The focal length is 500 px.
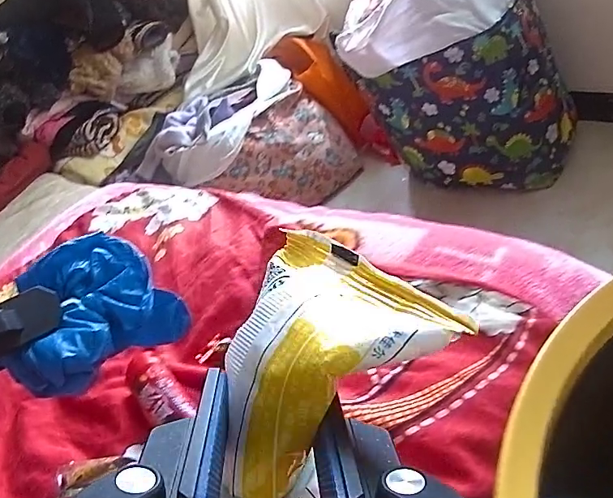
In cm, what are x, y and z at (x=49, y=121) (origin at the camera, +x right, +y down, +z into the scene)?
(-90.0, -45.9, 154.9)

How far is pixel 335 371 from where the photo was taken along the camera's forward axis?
3.74 inches

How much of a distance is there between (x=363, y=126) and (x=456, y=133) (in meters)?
0.590

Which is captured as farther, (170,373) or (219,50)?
(219,50)

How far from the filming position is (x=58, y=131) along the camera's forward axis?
1.589 metres

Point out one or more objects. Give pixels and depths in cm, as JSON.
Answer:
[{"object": "yellow-rimmed bin", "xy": [581, 339], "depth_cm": 21.5}, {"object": "yellow-and-white snack packet", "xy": [314, 347], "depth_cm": 9.7}]

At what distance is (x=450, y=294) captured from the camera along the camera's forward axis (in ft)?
1.018

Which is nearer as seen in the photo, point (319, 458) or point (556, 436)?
point (319, 458)

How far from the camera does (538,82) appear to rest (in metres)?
1.044

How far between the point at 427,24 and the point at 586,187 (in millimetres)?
558

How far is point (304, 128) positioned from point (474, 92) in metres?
0.590

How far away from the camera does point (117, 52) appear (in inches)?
61.66

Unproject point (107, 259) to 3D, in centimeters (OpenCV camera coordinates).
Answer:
(-8.1, 0.4, 19.3)

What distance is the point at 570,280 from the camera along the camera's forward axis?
31.7cm

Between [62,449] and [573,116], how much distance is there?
1.362m

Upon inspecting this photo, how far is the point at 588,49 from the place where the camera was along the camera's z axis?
1.140 m

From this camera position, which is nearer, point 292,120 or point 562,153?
point 562,153

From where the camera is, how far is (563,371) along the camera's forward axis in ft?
0.680
